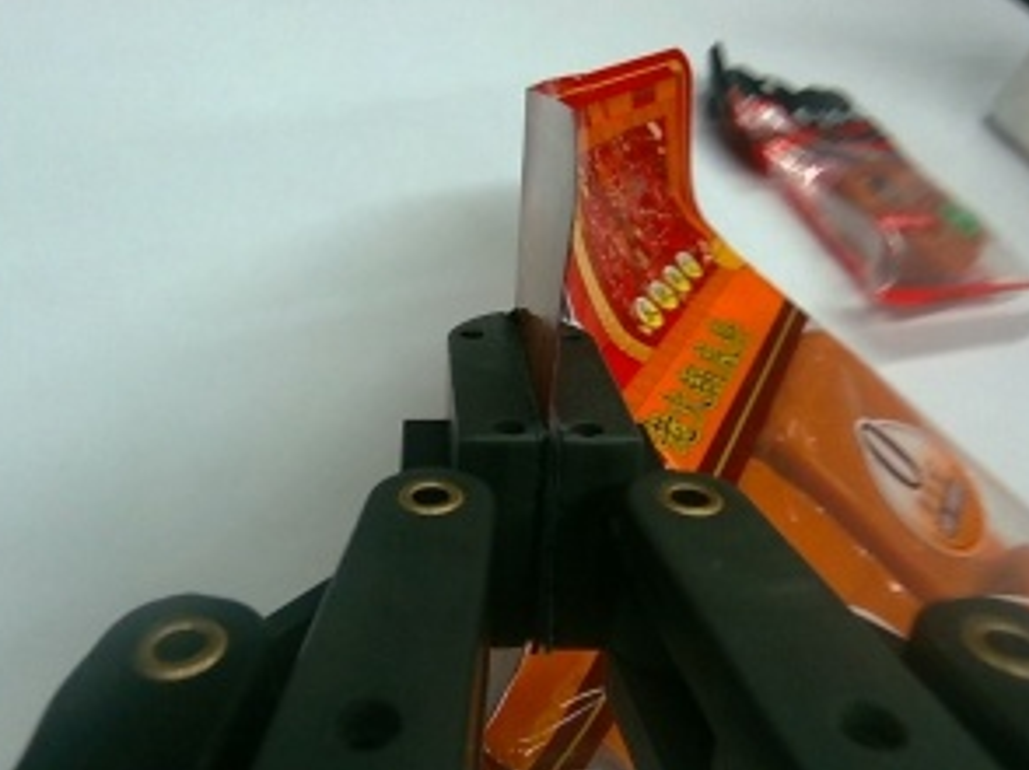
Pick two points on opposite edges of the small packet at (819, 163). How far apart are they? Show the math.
Actual size ≈ 13.8 cm
Edge pixels: (715, 74), (976, 297)
Size in the image = √((976 − 715)² + (297 − 74)²) = 343 px
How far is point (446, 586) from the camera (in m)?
0.065
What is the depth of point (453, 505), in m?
0.077
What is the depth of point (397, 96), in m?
0.270
